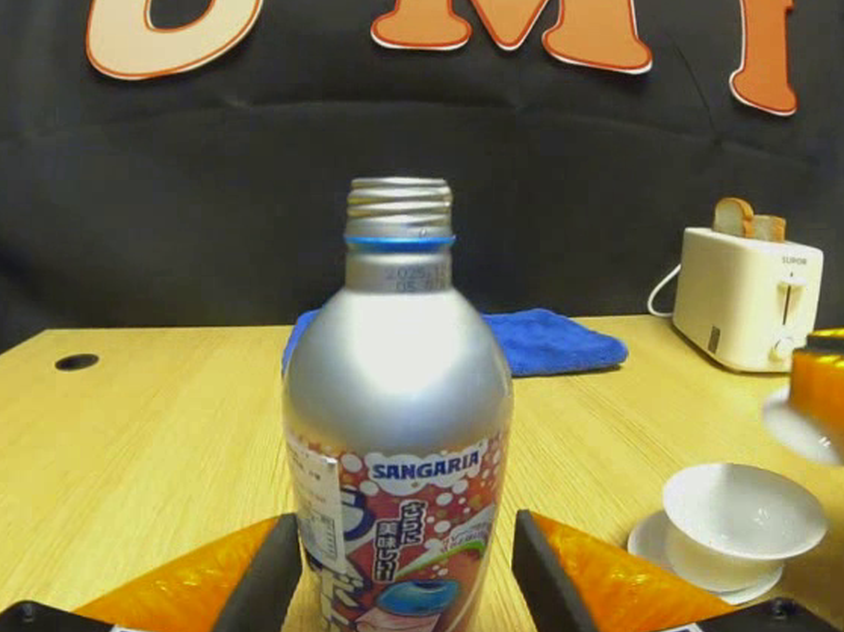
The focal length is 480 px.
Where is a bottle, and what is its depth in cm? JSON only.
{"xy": [398, 398], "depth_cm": 10.0}
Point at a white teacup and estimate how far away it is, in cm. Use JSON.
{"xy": [747, 519], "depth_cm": 15.5}
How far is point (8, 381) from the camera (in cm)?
38.3
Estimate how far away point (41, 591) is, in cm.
14.8
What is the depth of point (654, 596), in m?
0.086
